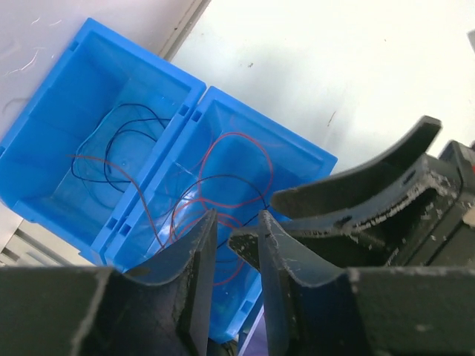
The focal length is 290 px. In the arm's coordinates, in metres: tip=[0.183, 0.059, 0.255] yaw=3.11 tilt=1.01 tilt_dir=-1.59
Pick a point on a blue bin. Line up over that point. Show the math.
Blue bin: pixel (102, 72)
Going straight down, the gripper lands at: (243, 216)
Error right in the image: about -0.171 m
Error up in the image: about 0.180 m
Image right, in the arm's axes = (cos(yaw), sin(yaw)) = (cos(3.11), sin(3.11)) = (-1.000, 0.032)
Image up, in the arm's axes = (-sin(yaw), cos(yaw)) = (-0.032, -1.000)
Move = error right * image right + error up * image up = -0.171 * (-1.000, 0.032) + 0.180 * (-0.032, -1.000) = (0.165, -0.185) m
Goal = tip + move = (0.183, 0.059) + (0.165, -0.185) = (0.348, -0.126) m
Length of the move = sqrt(0.165^2 + (-0.185)^2) = 0.248 m
Already lined up (within 0.02 m)? 0.248 >= 0.02, so no
